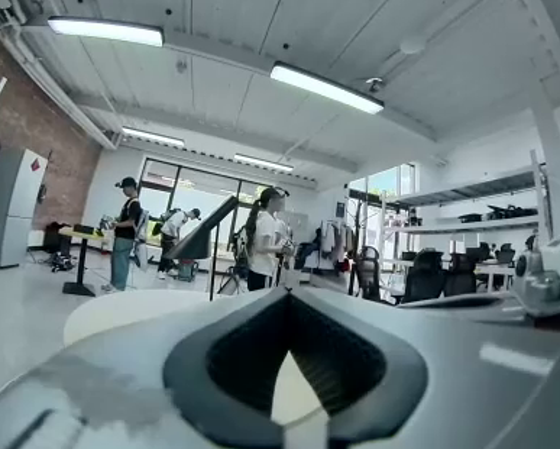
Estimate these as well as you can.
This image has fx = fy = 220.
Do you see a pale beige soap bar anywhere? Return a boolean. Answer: False
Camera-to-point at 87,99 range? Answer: 8.0 feet
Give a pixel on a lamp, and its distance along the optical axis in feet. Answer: 206,228, 2.2 feet
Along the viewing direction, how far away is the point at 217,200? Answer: 15.2 feet
